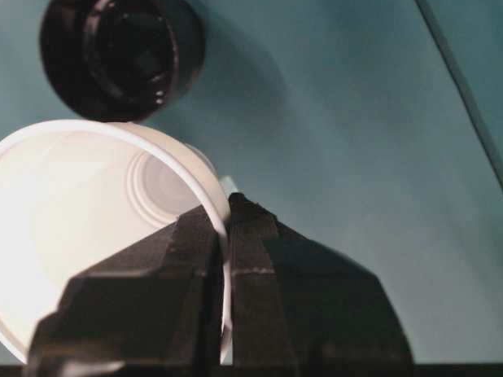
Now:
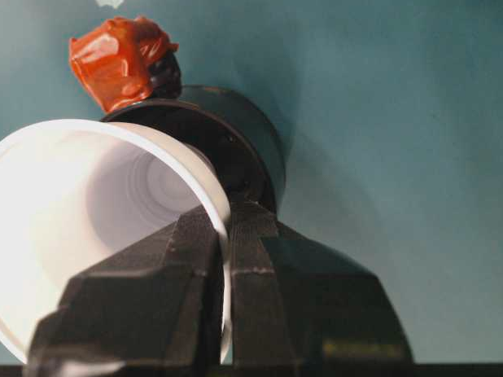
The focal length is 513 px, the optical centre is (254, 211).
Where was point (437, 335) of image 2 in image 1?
[342, 168]
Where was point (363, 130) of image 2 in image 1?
[262, 11]
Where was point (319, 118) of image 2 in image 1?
[230, 6]
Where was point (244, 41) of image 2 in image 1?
out of view
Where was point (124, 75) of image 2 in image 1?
out of view
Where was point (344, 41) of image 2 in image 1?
out of view
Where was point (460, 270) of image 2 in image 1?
[350, 112]
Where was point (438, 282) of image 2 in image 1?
[335, 124]
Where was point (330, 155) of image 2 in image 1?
[241, 33]
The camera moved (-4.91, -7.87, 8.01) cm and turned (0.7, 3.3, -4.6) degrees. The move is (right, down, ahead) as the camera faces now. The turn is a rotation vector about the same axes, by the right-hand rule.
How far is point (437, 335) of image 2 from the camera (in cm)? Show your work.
Same point in image 1: (342, 168)
Lens distortion: small
Corrected for the turn = (342, 168) rotated by (-0.7, -3.3, 4.6) degrees = (315, 181)
Shift in y = 181 - 335 = -154 px
Pixels from centre = 181 - 211 = -30 px
Depth = (focal length * move down - pixels from centre * move ahead) / shift = (513 * (-7.87) - (-30) * 8.01) / (-154) = (-4037.31 - (-240.3)) / (-154) = -3797.01 / (-154) = 24.7 cm
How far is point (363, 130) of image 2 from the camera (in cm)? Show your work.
Same point in image 1: (262, 11)
Lens distortion: small
Corrected for the turn = (262, 11) rotated by (-0.7, -3.3, 4.6) degrees = (248, 18)
Shift in x = 248 - 363 = -115 px
Pixels from centre = 248 - 254 = -6 px
Depth = (focal length * move right - pixels from centre * move ahead) / shift = (513 * (-4.91) - (-6) * 8.01) / (-115) = (-2518.83 - (-48.06)) / (-115) = -2470.77 / (-115) = 21.5 cm
